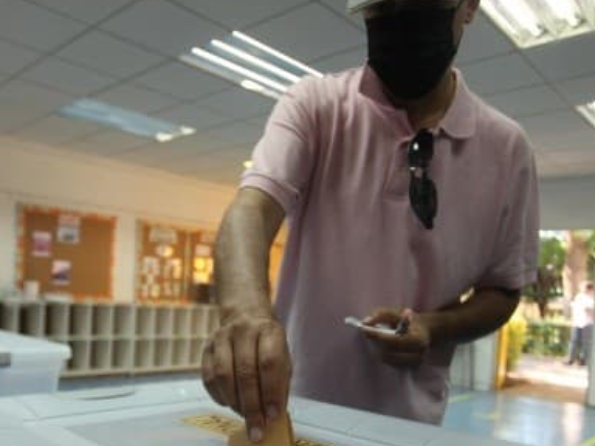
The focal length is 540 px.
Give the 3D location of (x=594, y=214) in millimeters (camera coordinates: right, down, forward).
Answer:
(3482, -84, 6769)

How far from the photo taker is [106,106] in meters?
4.79

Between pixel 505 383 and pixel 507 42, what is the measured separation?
217 inches

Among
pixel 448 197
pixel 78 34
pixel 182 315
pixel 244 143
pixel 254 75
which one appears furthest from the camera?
pixel 182 315

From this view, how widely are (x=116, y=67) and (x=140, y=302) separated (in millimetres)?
3865

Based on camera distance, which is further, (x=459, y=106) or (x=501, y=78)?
(x=501, y=78)

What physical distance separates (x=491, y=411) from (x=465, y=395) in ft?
3.01

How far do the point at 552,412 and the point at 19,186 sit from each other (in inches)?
246

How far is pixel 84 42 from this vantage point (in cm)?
341

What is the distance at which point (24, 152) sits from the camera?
5.92 m

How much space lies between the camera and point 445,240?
2.92ft

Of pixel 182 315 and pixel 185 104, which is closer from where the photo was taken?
pixel 185 104

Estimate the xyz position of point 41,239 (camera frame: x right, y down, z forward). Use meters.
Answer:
(-2.99, 0.19, 6.07)

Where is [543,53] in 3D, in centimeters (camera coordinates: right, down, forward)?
(147, -102, 348)

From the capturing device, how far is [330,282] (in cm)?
88

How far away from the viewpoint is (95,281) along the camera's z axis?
6544mm

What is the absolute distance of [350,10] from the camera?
744 mm

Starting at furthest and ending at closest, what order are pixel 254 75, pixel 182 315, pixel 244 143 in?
pixel 182 315
pixel 244 143
pixel 254 75

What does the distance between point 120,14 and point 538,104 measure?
3.08 m

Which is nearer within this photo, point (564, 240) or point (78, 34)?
point (78, 34)

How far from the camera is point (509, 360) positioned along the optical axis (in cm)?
815

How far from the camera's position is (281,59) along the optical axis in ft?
12.2

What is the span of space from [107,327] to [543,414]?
15.9 ft
